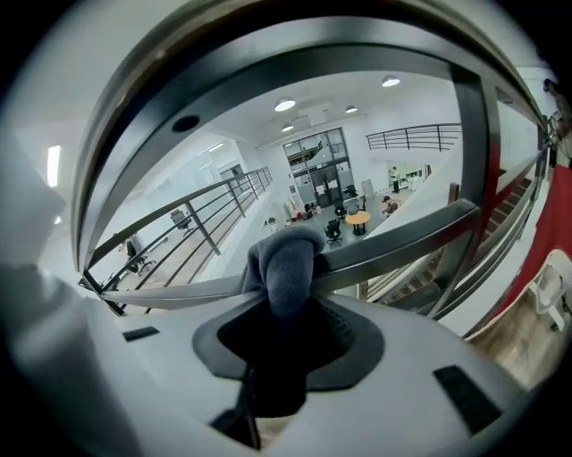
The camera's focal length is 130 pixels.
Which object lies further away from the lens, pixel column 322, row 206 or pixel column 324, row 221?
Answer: I'd go with pixel column 322, row 206.
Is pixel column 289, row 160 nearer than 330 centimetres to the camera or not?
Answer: No
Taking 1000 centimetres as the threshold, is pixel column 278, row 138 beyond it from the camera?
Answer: No
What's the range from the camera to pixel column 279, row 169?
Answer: Somewhere near 801 centimetres.
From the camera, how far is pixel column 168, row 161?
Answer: Somewhere near 439 centimetres.
